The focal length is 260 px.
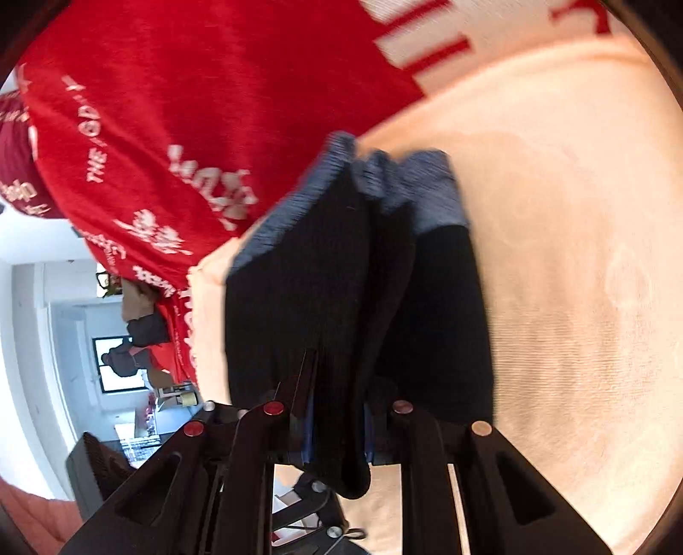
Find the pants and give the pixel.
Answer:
[333, 278]

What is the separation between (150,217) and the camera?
0.399 meters

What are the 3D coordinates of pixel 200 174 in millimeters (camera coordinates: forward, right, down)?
(234, -145, -124)

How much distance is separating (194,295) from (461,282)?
74.3 centimetres

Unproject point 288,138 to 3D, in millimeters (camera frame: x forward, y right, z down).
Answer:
(183, -39, -121)

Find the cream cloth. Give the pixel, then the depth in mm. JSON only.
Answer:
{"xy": [555, 299], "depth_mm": 93}

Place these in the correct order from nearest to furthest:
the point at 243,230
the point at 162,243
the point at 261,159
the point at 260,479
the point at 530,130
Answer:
the point at 260,479 < the point at 530,130 < the point at 261,159 < the point at 243,230 < the point at 162,243

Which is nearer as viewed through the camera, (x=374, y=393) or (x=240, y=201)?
(x=374, y=393)

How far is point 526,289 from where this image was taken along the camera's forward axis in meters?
0.106

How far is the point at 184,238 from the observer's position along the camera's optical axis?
18.25 inches

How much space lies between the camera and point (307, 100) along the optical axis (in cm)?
14.6

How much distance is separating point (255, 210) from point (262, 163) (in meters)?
0.082

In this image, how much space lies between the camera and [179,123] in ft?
0.555

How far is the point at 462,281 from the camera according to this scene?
4.80 inches

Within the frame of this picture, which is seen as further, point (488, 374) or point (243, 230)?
point (243, 230)

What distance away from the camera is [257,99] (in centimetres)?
14.5

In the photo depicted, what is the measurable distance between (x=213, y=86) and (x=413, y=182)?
16.1 cm

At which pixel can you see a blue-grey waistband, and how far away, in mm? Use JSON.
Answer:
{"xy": [436, 192], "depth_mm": 129}

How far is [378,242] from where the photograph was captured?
13.7cm

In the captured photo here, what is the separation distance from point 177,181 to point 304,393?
1.206 feet
